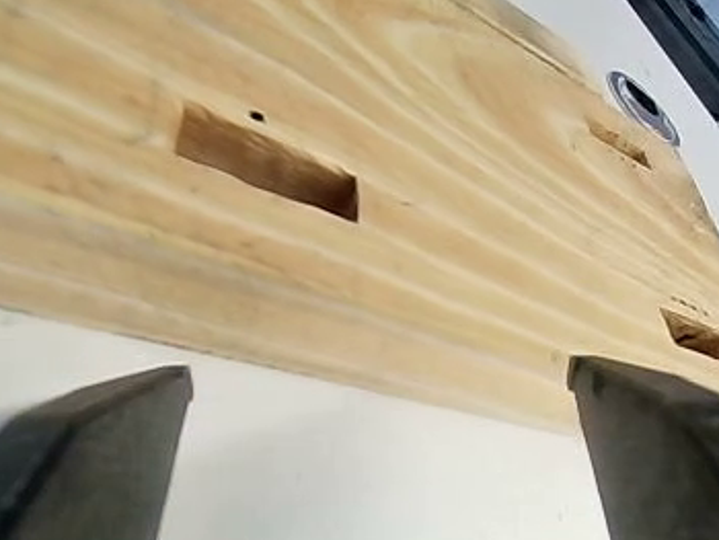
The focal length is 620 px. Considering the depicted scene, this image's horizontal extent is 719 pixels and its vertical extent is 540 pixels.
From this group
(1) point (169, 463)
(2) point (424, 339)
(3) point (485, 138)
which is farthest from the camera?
(3) point (485, 138)

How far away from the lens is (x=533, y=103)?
216 mm

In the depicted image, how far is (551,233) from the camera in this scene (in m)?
0.175

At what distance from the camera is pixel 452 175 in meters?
0.161

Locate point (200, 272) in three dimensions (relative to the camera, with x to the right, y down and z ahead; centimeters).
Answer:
(-2.7, 0.0, 10.8)

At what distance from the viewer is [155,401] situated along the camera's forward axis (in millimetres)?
87

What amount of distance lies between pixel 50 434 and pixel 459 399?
10.1 cm

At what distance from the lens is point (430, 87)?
178mm

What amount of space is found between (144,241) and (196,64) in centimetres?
4.4

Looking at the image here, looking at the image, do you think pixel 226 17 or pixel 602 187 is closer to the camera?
pixel 226 17

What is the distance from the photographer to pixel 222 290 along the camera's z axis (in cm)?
11.2

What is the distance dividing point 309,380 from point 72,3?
85mm

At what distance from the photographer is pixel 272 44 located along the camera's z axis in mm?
145

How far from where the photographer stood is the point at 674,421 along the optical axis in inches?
2.66

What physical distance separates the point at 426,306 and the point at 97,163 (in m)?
0.065

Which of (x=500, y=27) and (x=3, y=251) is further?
(x=500, y=27)

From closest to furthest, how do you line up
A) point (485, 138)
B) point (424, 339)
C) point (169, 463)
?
point (169, 463) < point (424, 339) < point (485, 138)

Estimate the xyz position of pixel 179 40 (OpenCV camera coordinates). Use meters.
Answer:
(-0.035, -0.045, 0.129)

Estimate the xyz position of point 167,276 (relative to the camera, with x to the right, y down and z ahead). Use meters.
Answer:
(-0.032, 0.001, 0.108)

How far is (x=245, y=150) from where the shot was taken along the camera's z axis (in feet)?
0.432

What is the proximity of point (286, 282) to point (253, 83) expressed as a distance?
4.8cm

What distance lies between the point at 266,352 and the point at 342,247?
27 mm

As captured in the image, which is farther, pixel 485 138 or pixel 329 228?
pixel 485 138
